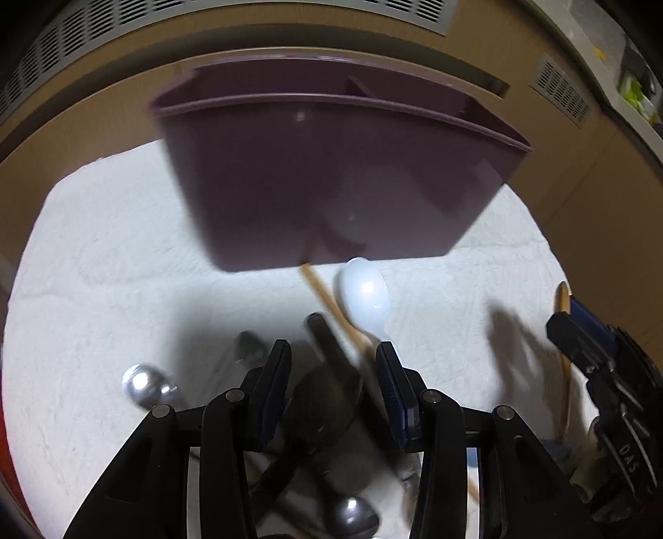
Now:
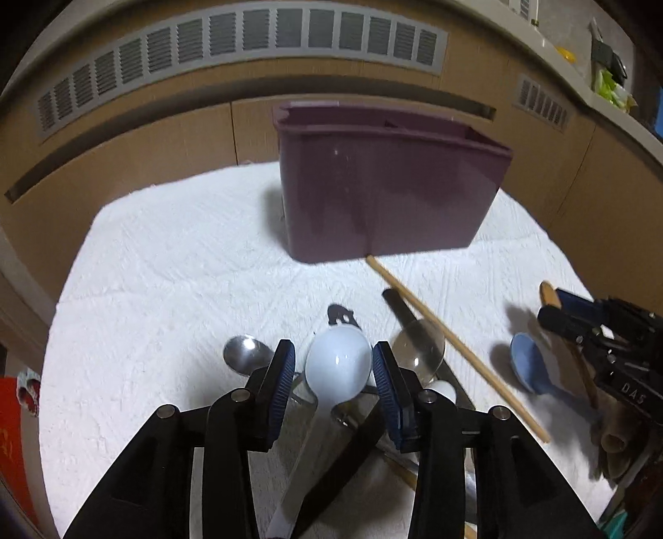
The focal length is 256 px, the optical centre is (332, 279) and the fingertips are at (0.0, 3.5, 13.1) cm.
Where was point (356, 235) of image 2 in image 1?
[293, 236]
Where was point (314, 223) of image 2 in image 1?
[230, 221]
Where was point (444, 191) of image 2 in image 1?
[425, 182]
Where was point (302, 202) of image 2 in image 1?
[204, 199]
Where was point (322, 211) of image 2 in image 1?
[242, 206]
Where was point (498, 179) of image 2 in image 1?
[506, 172]
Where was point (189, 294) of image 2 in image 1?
[104, 304]
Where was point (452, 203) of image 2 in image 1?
[435, 198]
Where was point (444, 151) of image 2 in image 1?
[431, 131]
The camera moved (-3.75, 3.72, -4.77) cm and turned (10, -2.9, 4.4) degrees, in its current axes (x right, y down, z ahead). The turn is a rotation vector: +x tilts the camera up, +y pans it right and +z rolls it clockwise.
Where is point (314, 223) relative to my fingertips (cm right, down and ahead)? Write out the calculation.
In image 1: (230, 221)
Lens distortion: too large to triangulate
Depth by eye ≈ 16.5 cm
Right of the camera = (x − centre x) × depth ÷ focal length = (314 − 332) × 16.5 ÷ 256 = -1.2 cm
Down from the camera = (y − centre y) × depth ÷ focal length = (223 − 279) × 16.5 ÷ 256 = -3.6 cm
Offset = (right, down, depth) − fingertips = (-1.2, -3.6, 16.5) − (0.0, 3.5, 13.1) = (-1.2, -7.1, 3.4) cm
Between the fingers? no
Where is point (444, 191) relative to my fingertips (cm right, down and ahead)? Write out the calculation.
In image 1: (425, 182)
Lens distortion: too large to triangulate
Depth by eye ≈ 16.4 cm
Right of the camera ≈ 8.0 cm
Down from the camera ≈ -6.4 cm
Offset = (right, down, depth) − fingertips = (8.0, -6.4, 16.4) − (0.0, 3.5, 13.1) = (8.0, -9.9, 3.3) cm
Between the fingers? no
